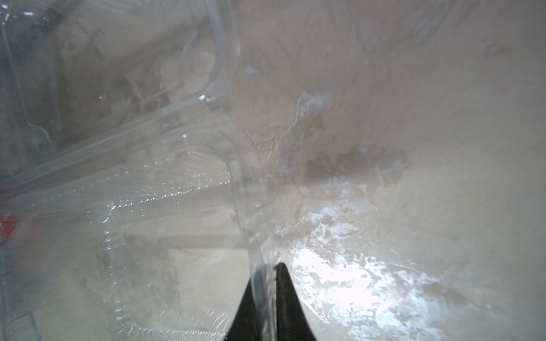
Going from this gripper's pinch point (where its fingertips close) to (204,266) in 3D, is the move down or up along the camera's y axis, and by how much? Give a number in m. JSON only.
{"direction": "down", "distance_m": 0.033}

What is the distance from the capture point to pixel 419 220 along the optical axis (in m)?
0.112

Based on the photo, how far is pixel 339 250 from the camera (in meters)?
0.131

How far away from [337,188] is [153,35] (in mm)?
182

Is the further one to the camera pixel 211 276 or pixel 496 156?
pixel 211 276

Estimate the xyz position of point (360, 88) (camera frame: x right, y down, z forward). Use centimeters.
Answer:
(5.3, -4.4, 11.2)

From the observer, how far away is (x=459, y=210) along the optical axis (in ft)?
0.343

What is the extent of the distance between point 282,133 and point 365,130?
51 mm

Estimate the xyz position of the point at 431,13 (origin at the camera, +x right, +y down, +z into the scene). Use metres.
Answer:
(0.082, -0.073, 0.096)

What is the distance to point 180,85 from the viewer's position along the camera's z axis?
15.4 centimetres

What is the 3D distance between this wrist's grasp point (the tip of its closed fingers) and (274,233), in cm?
5.2

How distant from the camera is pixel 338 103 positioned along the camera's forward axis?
0.117 m

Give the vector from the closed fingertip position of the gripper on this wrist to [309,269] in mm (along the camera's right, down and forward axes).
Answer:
(29, 18, 46)

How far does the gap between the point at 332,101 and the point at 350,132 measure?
21mm

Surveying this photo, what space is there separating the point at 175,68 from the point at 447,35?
0.571 feet

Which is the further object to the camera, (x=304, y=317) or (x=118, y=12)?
(x=118, y=12)

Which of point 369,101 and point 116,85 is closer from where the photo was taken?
point 369,101

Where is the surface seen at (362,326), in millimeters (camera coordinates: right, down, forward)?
(65, 103, 134)

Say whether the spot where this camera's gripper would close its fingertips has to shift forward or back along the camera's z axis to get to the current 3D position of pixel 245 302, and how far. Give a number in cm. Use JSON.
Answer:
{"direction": "back", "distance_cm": 2.5}

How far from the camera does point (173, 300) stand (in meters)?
0.205

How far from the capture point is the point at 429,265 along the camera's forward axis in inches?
4.48

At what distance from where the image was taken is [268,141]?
0.136 m

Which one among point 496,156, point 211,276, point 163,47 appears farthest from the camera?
point 211,276

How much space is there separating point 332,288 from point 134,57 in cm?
23.7

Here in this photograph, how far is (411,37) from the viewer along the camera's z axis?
0.100 metres

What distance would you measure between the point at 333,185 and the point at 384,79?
0.063 m

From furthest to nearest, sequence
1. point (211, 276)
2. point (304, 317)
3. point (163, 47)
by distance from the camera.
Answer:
point (211, 276)
point (163, 47)
point (304, 317)
